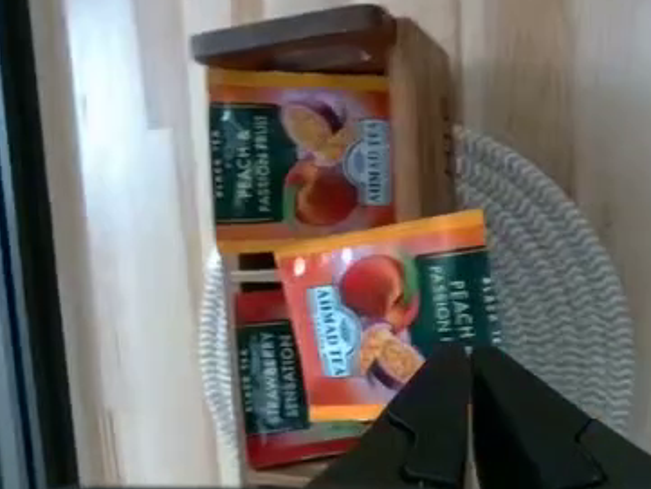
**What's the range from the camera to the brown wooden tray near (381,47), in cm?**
Approx. 19.5 cm.

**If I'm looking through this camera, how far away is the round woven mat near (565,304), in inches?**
Approx. 8.5 in.

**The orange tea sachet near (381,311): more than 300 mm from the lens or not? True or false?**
False.

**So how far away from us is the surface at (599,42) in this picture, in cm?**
Approx. 20.9 cm.

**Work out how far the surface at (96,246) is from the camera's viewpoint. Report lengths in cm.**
Approx. 33.0 cm.

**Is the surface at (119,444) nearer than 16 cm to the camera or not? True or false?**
False.

